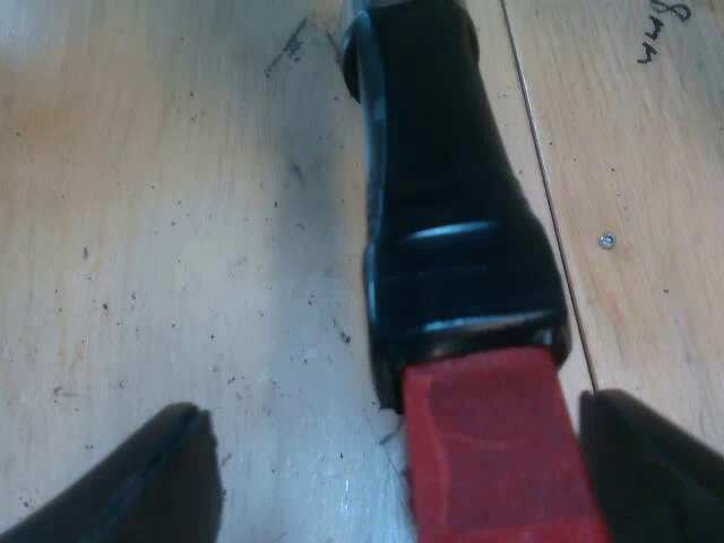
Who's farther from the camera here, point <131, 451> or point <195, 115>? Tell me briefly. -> Of point <131, 451> and point <195, 115>, the camera is farther from point <195, 115>.
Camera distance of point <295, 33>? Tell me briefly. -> Point <295, 33> is at a depth of 29.5 cm.
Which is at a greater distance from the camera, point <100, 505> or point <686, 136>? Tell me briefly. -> Between point <100, 505> and point <686, 136>, the greater distance from the camera belongs to point <686, 136>.
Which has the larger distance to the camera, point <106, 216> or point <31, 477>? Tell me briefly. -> From the camera's viewpoint, the farther of point <106, 216> and point <31, 477> is point <106, 216>.
